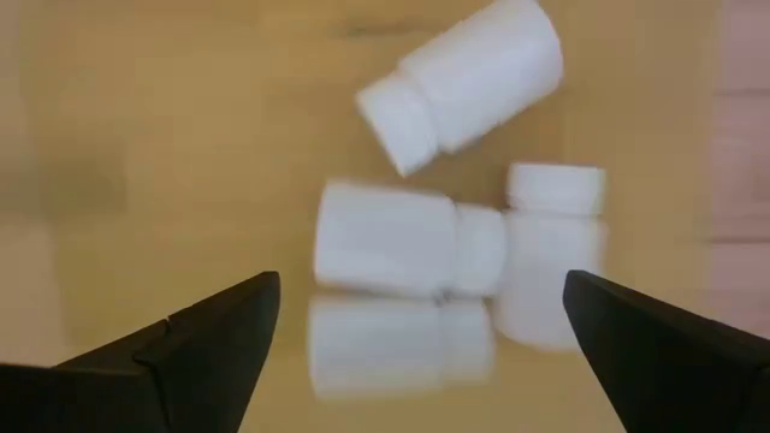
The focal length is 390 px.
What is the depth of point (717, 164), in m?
0.183
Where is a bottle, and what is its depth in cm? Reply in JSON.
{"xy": [487, 67], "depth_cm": 12.7}
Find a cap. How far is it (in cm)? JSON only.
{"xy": [549, 188], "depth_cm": 14.3}
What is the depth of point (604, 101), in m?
0.176
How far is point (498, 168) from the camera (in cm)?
17.7
